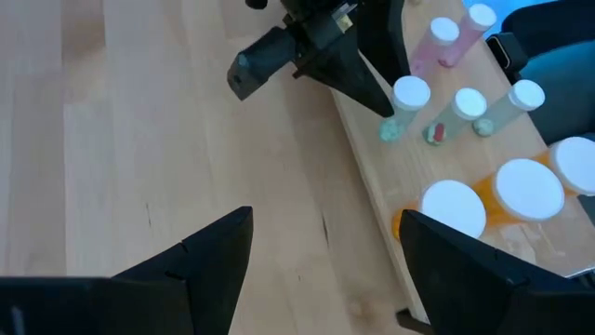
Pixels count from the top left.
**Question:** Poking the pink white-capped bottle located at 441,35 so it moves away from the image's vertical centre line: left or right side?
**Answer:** Left

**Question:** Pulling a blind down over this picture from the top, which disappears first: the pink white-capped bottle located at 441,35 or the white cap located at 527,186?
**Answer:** The pink white-capped bottle

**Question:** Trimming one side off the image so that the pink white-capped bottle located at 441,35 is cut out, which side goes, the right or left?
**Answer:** Right

